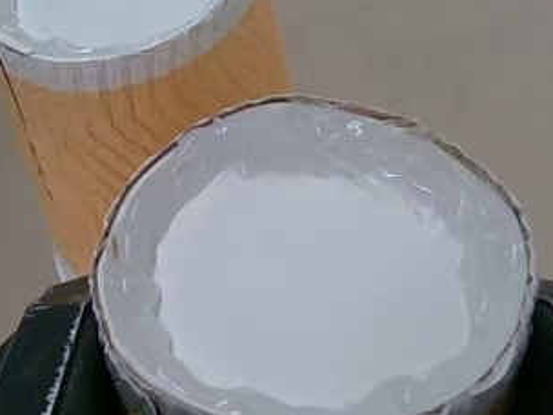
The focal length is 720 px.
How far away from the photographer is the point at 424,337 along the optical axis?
0.247ft

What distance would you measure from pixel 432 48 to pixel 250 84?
127 mm

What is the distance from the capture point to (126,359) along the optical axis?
72 mm

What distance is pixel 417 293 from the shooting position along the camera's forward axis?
0.080 meters

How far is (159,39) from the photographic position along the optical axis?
116 millimetres

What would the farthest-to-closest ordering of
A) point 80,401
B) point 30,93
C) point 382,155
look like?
point 30,93
point 382,155
point 80,401

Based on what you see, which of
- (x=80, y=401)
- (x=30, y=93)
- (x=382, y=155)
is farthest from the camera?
(x=30, y=93)

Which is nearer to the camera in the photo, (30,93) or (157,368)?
(157,368)

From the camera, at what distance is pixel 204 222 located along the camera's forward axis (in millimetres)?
87

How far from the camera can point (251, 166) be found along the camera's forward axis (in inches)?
3.64

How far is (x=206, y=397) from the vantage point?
0.070m

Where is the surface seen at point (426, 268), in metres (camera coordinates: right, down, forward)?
(0.017, 0.007, 0.082)

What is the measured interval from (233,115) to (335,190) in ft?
0.056

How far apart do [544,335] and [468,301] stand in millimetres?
10

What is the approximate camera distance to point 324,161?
0.305 ft

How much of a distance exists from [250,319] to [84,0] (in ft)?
0.238

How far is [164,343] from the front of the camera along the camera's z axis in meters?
0.075

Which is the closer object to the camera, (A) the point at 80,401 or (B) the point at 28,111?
(A) the point at 80,401

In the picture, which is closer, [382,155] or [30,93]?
[382,155]

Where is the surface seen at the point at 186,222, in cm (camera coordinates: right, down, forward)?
(-1.1, 0.2, 8.7)

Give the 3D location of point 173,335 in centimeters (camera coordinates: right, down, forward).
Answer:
(-1.1, 1.4, 7.6)

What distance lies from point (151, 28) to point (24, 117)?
0.095 ft
